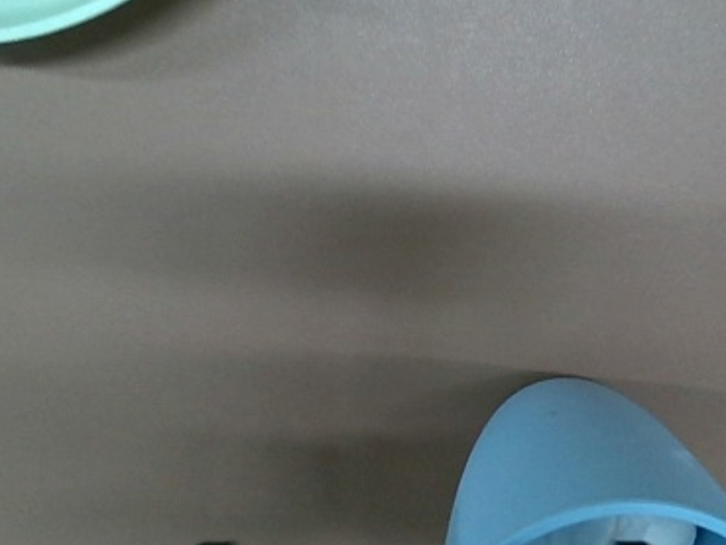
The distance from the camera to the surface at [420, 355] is 24 cm.
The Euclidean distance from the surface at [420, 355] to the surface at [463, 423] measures 3 cm.
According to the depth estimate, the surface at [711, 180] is 22 cm from the camera.
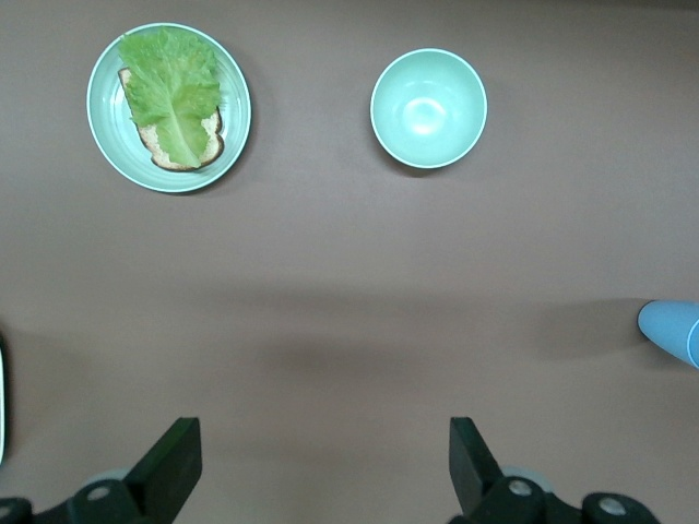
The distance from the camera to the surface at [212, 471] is 61 cm.
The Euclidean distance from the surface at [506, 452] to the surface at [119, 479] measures 61 cm.
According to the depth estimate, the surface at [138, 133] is 53 cm from the camera.
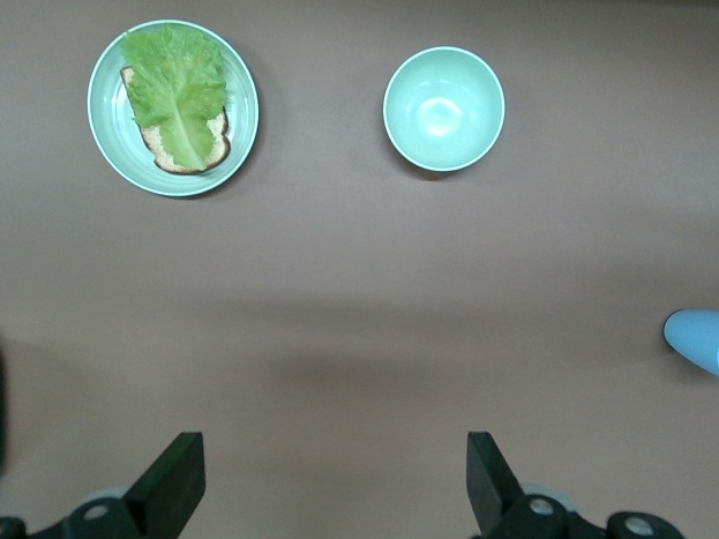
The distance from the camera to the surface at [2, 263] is 57 cm.
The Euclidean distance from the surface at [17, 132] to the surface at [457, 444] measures 69 cm.
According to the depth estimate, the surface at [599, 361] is 59 cm from the camera.
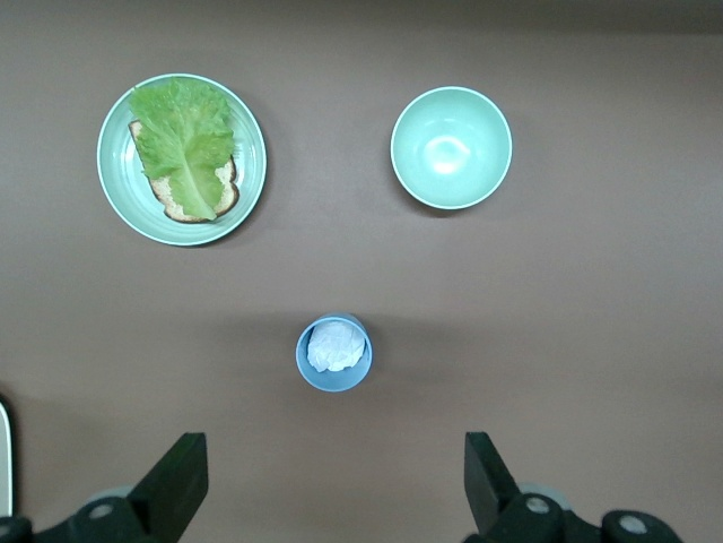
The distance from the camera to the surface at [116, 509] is 10 cm.
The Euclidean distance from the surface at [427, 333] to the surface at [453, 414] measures 11 cm.
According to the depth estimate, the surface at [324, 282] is 55 cm from the camera.
